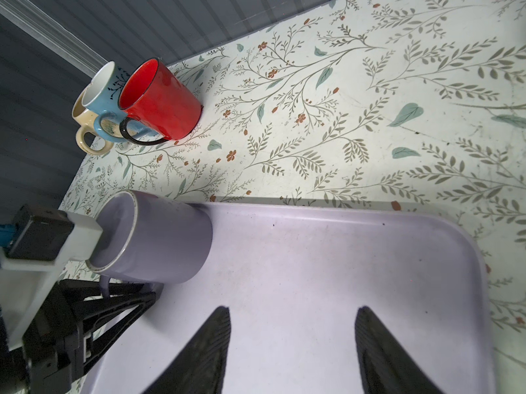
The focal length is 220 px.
Prompt: Facing the lens head-on, would the red mug be off to your right or left?
1. right
2. left
Response: 1

Prompt: For someone behind the camera facing the same way, is the red mug on their left-hand side?
1. yes
2. no
Response: 1

